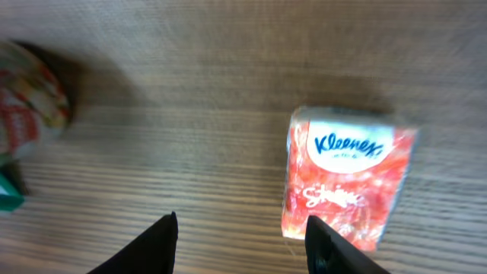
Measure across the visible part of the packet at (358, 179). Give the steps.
Physical size ≈ 5.4 cm
Edges: (287, 167), (401, 187)
Size in the image = sqrt((401 - 287)^2 + (187 - 167)^2) = 116 px
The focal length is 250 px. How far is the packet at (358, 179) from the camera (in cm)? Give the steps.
Depth = focal length * physical size / size in the image = 250 * 5.4 / 116 = 11.6 cm
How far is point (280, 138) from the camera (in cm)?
14.5
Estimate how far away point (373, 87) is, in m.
0.12
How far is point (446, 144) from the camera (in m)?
0.13
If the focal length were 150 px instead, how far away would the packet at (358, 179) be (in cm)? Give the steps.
Depth = focal length * physical size / size in the image = 150 * 5.4 / 116 = 7.0 cm
